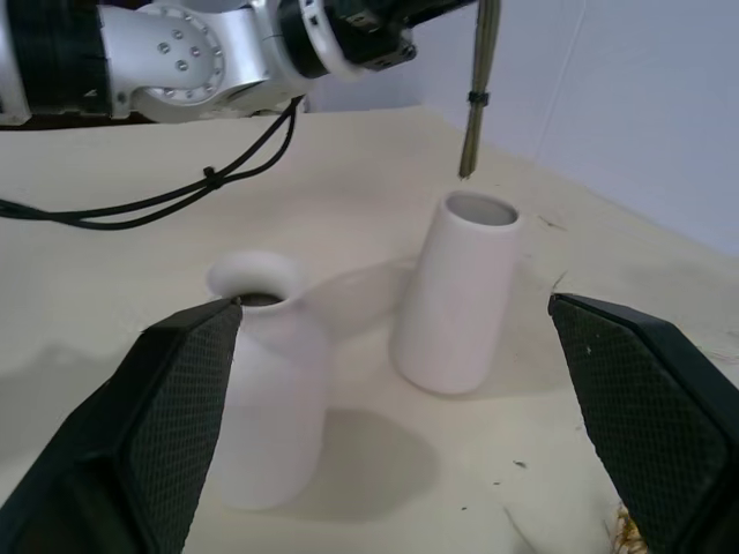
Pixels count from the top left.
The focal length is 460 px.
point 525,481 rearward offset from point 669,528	22.1 centimeters
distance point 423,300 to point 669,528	24.9 centimeters
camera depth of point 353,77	25.3 centimeters
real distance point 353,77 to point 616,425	22.7 centimeters
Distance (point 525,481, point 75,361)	31.7 centimeters
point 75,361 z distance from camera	32.2 centimeters
